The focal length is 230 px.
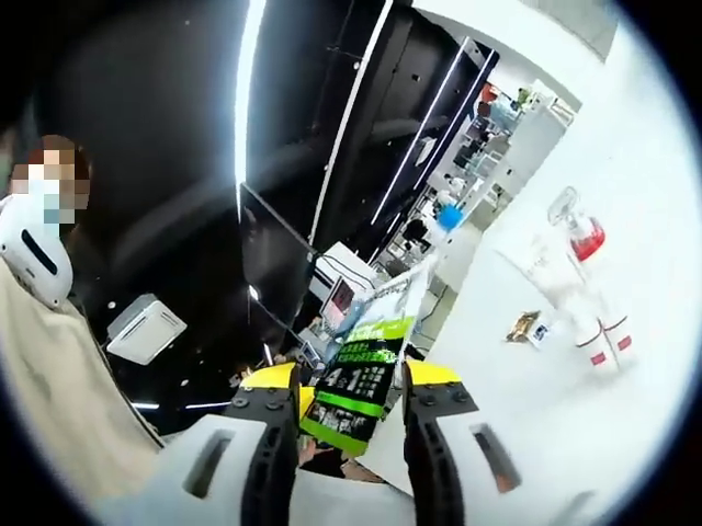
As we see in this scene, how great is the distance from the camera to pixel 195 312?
266.3cm

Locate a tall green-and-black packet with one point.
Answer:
(364,378)

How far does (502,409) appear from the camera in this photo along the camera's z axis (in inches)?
8.31

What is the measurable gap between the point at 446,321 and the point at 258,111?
7.361 feet

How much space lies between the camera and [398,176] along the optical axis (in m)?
4.804

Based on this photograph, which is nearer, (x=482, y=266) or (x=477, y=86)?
(x=482, y=266)

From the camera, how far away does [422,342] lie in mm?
2901

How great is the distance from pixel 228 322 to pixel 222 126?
3042 millimetres

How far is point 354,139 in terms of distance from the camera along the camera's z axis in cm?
296.6

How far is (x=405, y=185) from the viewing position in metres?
5.245

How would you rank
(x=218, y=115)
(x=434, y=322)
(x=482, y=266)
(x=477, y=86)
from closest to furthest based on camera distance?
(x=482, y=266) < (x=218, y=115) < (x=434, y=322) < (x=477, y=86)

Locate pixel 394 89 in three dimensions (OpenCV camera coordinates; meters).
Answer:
(0.663, -2.569, 2.681)

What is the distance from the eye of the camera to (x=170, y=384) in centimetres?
284.3

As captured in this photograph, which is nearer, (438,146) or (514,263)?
(514,263)

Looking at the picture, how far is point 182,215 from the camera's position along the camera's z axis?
5.810 ft

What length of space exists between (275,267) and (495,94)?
564.2cm

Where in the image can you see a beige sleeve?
(51, 384)

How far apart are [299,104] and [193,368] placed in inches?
179.66

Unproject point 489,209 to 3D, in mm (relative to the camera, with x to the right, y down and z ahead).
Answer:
(2006, -745, 2812)
